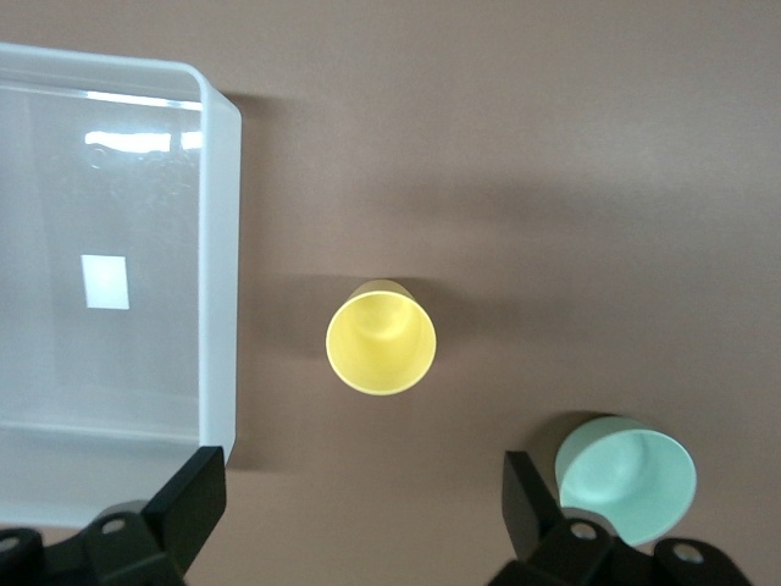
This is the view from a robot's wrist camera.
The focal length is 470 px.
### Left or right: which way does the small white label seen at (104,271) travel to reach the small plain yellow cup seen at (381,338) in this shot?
Right

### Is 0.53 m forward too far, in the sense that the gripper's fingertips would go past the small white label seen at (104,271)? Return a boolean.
True

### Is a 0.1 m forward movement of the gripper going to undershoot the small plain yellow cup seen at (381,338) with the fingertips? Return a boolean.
True

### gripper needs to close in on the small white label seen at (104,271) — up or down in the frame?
Up

